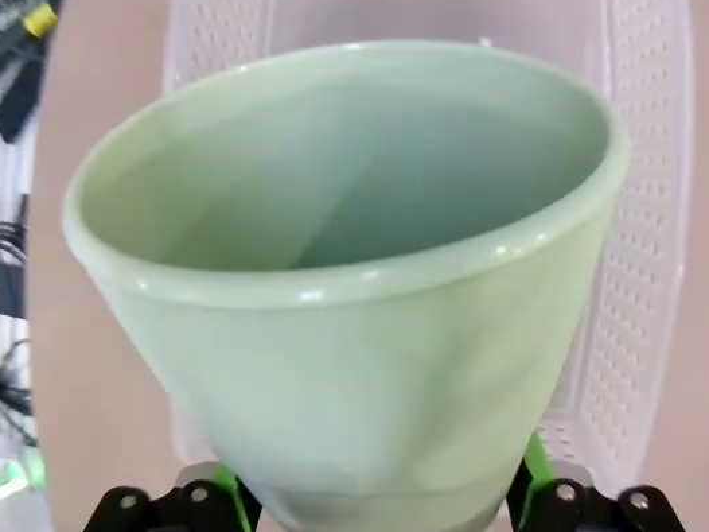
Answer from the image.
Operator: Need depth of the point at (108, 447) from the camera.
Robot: 30.8cm
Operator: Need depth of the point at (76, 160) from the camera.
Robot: 29.7cm
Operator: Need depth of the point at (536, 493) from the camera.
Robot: 9.1cm
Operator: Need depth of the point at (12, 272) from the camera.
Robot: 47.1cm
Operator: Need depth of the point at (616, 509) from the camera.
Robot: 8.2cm
